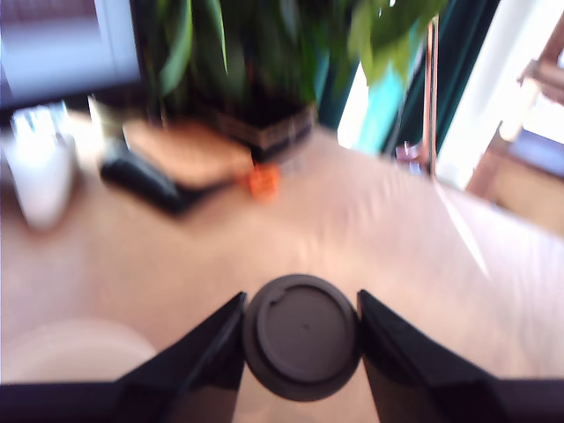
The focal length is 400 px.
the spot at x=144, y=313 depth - 35 centimetres
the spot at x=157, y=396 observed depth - 7 centimetres
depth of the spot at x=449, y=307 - 39 centimetres
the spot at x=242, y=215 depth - 47 centimetres
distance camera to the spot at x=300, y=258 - 42 centimetres
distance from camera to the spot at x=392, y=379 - 9 centimetres
